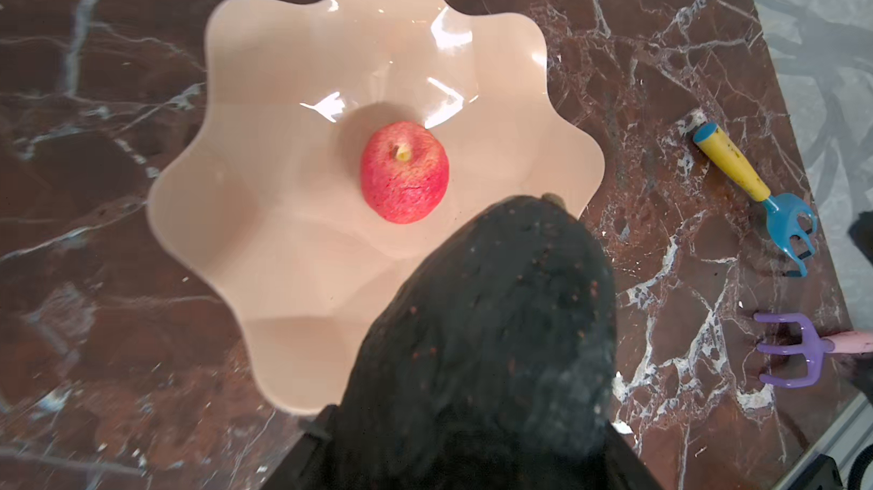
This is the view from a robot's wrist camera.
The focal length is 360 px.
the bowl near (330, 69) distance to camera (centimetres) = 22.6
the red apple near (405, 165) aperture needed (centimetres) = 5.3
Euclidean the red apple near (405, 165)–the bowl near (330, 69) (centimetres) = 7.7
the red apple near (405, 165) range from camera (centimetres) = 21.3
